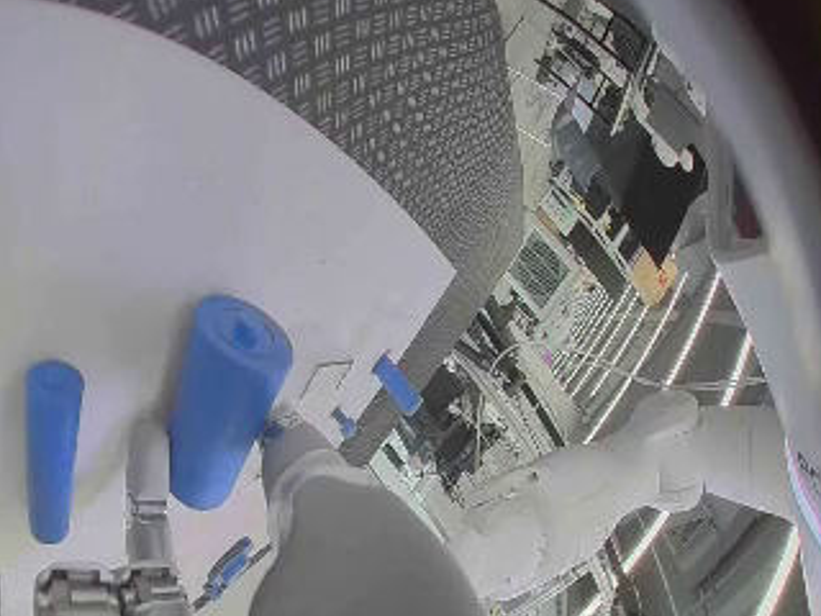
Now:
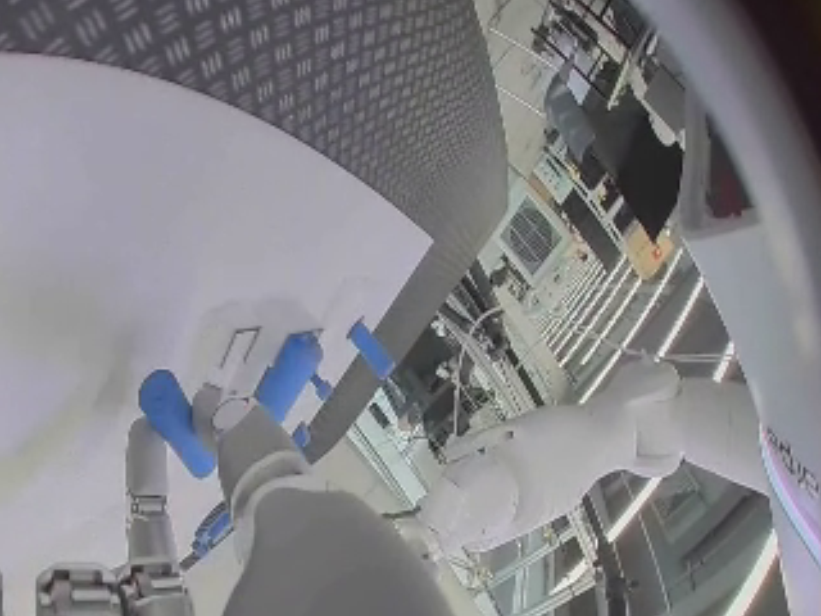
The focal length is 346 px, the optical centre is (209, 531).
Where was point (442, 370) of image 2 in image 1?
[454, 407]
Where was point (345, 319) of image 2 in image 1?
[371, 351]
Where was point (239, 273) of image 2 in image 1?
[268, 292]
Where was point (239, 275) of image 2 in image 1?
[268, 295]
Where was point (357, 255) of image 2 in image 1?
[387, 281]
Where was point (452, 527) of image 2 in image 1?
[477, 575]
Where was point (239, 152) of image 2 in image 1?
[273, 149]
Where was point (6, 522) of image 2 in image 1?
[0, 564]
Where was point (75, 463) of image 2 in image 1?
[79, 502]
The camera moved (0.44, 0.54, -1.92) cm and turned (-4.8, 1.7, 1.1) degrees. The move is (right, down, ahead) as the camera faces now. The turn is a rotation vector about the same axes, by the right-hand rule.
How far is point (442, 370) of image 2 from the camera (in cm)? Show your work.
Match in image 1: (454, 407)
Lens distortion: too large to triangulate
Depth ~ 138.5 cm
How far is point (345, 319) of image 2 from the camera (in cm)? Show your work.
Match in image 1: (371, 351)
Lens distortion: too large to triangulate
Depth ~ 24.2 cm
